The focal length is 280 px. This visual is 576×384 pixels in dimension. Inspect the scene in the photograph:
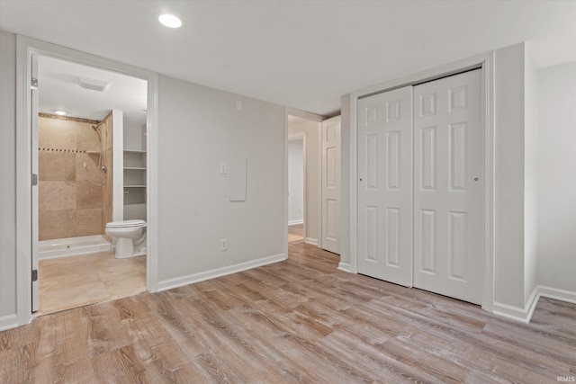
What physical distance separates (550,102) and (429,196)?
59.2 inches

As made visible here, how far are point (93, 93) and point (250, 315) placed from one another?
354 cm

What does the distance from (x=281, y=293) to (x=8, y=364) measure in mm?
2007

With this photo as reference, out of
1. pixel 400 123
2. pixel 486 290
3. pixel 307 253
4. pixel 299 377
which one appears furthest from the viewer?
pixel 307 253

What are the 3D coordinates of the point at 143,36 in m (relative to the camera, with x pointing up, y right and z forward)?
(1.21, -1.12, 2.19)

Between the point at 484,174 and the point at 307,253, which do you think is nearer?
the point at 484,174

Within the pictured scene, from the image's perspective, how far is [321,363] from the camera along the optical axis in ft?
5.74

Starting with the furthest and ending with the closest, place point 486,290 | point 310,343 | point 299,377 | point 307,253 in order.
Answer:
point 307,253
point 486,290
point 310,343
point 299,377

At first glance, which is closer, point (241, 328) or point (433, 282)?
point (241, 328)

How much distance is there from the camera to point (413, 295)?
9.27 feet

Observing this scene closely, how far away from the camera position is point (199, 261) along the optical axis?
128 inches

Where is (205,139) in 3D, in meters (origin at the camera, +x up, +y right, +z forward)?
(0.61, -0.97, 3.30)

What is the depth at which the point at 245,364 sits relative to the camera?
175cm

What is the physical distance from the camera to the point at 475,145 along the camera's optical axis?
8.40 ft

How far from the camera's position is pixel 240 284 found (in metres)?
3.13

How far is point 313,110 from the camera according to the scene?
4414mm

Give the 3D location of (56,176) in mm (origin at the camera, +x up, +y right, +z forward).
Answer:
(261, -3951, 4793)

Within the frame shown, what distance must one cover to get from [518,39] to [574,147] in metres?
1.31

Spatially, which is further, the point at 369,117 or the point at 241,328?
the point at 369,117

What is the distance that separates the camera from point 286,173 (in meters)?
4.14

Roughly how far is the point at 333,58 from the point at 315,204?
114 inches

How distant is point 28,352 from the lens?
73.1 inches

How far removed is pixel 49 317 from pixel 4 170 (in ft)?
4.05
